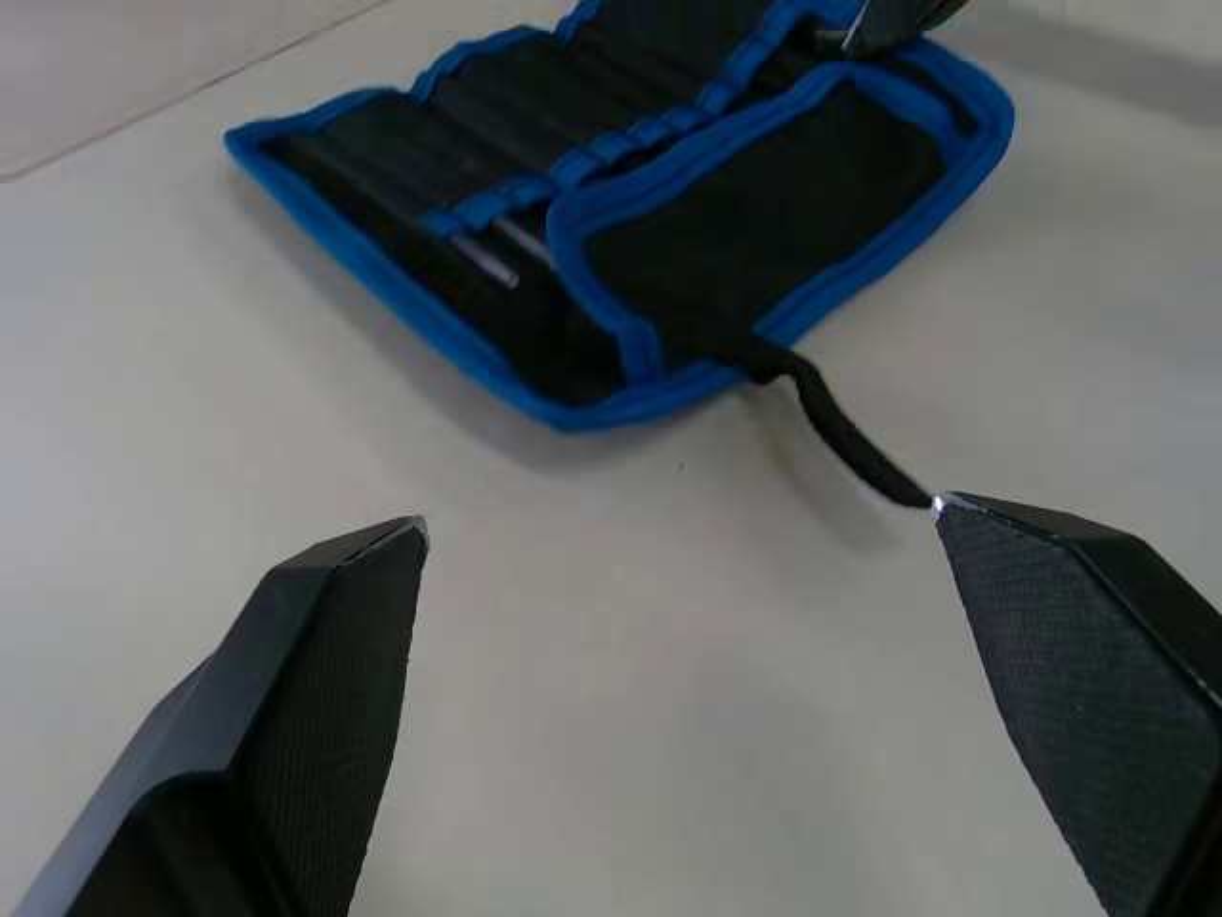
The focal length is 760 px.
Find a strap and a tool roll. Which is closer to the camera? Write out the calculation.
Strap: at (766, 362), depth ≈ 18.8 cm
Tool roll: at (617, 205), depth ≈ 21.8 cm
Depths: 18.8 < 21.8
Closer: strap
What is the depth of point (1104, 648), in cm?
6.8
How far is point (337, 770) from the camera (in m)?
0.070
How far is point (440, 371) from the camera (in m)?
0.187
